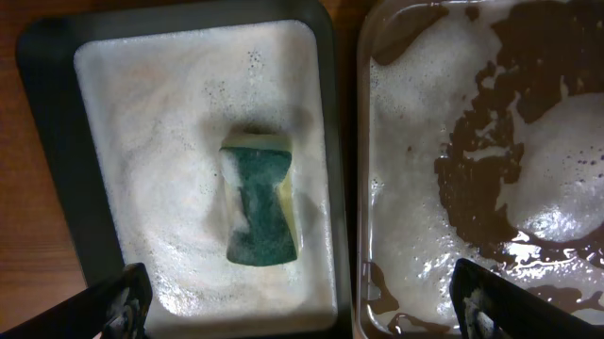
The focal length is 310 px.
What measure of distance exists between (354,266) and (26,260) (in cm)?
27.9

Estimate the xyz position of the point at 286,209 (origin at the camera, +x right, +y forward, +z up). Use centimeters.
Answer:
(-1.2, 22.9, -2.9)

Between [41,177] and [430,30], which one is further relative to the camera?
[41,177]

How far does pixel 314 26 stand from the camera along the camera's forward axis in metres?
0.207

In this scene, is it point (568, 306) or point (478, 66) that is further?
point (568, 306)

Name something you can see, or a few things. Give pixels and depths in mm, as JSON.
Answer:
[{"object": "big tray", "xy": [472, 162], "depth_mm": 237}, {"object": "green sponge", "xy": [261, 199], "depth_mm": 213}]

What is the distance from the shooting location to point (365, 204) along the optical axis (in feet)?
0.805

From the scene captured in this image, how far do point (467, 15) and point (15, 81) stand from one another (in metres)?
0.329

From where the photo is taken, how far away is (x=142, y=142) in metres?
0.232

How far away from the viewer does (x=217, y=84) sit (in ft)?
0.726

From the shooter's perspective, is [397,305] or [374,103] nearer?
[374,103]

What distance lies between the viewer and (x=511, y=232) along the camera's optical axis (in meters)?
0.252

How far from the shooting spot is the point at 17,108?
0.228 m

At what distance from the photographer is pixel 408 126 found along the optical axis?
23.0 centimetres

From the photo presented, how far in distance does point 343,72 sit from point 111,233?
0.720ft

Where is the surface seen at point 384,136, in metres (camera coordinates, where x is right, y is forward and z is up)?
(0.062, 0.232, 0.026)

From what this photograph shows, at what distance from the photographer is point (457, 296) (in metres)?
0.093

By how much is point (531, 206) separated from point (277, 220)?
206 millimetres
